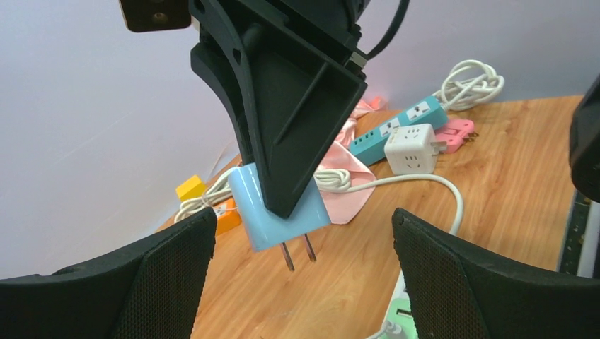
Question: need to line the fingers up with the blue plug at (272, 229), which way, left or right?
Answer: left

